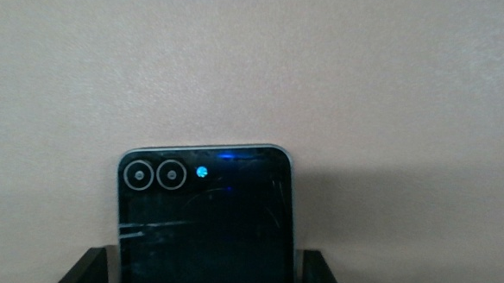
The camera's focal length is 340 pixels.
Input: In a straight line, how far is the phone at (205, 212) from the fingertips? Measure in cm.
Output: 4.2
